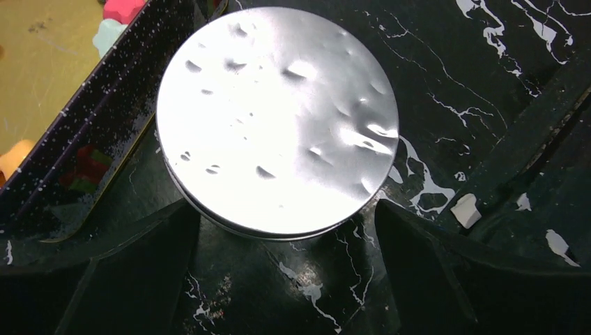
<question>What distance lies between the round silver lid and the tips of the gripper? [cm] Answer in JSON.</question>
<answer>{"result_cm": 6}</answer>
